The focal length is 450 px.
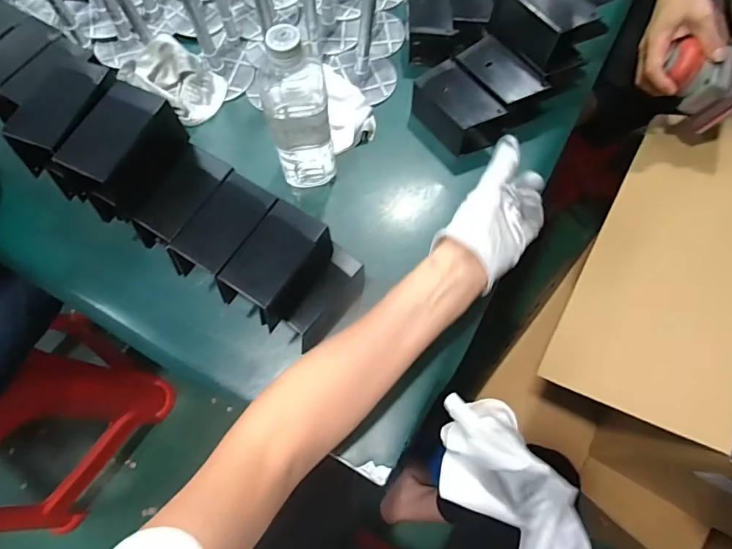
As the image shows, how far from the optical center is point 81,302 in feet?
1.685

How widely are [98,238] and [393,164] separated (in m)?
0.373

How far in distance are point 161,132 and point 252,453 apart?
0.289 meters

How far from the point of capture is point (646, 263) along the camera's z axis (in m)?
0.619

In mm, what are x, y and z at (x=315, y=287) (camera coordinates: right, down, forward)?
(-51, 13, 449)

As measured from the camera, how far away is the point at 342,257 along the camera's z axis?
45.6 cm

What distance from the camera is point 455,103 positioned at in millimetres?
532

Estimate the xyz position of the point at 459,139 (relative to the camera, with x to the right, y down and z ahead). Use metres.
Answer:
(0.113, -0.164, 0.544)

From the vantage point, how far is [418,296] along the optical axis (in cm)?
39.4

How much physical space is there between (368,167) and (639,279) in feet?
1.288

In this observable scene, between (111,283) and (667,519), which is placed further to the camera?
(667,519)

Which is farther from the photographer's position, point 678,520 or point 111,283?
point 678,520

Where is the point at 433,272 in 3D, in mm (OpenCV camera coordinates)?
(59, -2, 398)

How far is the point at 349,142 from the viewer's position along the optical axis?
1.868 ft

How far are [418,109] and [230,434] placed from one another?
1.384 ft

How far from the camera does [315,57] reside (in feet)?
1.955

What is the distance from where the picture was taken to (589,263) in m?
0.639

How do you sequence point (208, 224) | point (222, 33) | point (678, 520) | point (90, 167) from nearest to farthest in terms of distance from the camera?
1. point (90, 167)
2. point (208, 224)
3. point (222, 33)
4. point (678, 520)

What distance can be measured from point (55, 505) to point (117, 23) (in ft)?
3.166

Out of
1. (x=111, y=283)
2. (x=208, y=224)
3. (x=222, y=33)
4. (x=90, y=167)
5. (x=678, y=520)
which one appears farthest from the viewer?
(x=678, y=520)

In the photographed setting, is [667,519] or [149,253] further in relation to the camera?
[667,519]

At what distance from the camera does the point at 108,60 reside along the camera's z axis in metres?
0.621

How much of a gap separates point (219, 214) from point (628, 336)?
52.5cm
